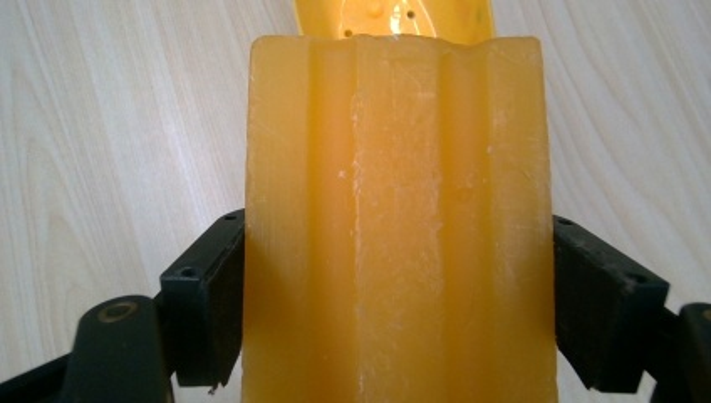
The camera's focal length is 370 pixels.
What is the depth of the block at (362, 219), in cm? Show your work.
Physical size ≈ 6.7 cm
Edge pixels: (247, 219), (550, 219)
Apparent size = 550 − 247 = 303 px
Distance = focal length × physical size ÷ apparent size = 370 × 6.7 ÷ 303 = 8.2 cm
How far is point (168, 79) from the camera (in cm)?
19.5
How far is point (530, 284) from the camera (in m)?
0.078
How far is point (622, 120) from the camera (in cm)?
19.4
